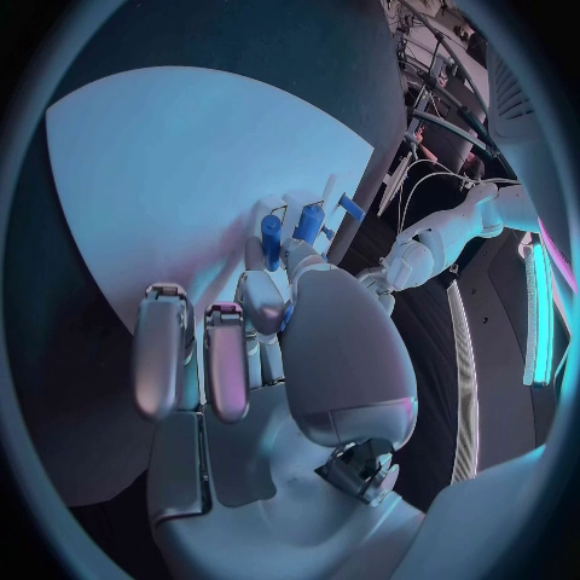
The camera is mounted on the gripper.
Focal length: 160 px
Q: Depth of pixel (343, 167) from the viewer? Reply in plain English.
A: It's about 7.6 in away.
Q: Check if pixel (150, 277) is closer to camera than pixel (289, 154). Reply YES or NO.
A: YES.
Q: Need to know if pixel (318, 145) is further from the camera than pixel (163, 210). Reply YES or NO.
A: YES.
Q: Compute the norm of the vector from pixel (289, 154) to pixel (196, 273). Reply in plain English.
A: That's roughly 4.0 in.
